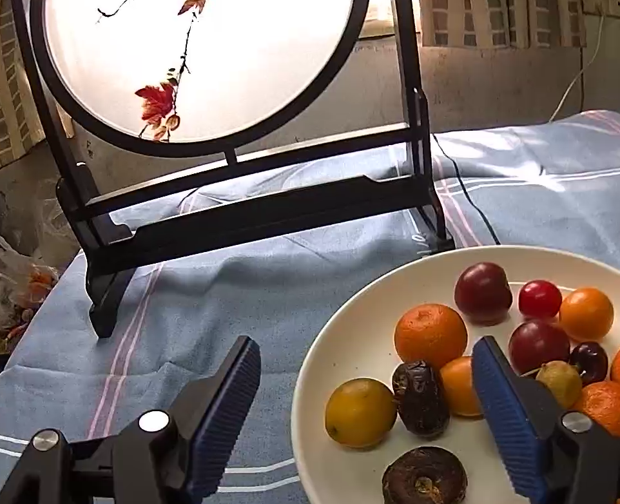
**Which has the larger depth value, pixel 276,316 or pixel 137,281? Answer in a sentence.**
That's pixel 137,281.

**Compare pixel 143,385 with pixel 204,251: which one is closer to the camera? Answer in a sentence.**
Pixel 143,385 is closest.

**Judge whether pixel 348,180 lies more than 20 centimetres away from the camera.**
yes

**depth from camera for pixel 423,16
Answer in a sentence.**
It's about 73.7 centimetres away.

